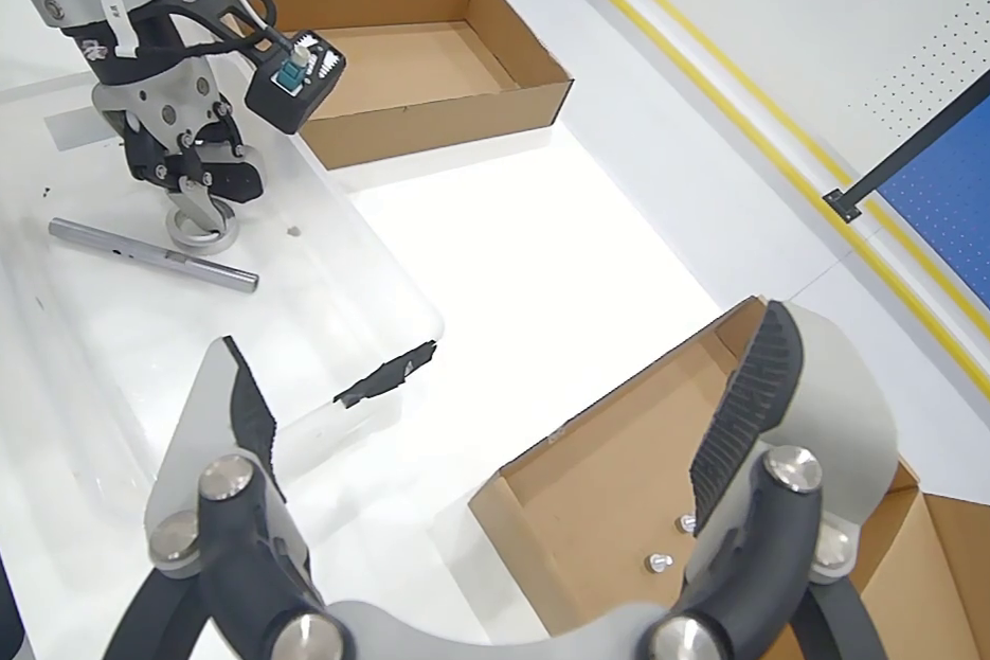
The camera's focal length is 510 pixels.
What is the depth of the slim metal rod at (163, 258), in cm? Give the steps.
True size ~ 15.1 cm
Edge pixels: (49, 226), (256, 284)
Size in the image = sqrt((256 - 49)**2 + (284 - 226)**2) = 215 px
Distance = focal length * true size / size in the image = 510 * 15.1 / 215 = 35.8 cm
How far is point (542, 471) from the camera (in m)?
0.381
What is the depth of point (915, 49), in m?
1.530
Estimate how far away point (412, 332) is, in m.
0.396
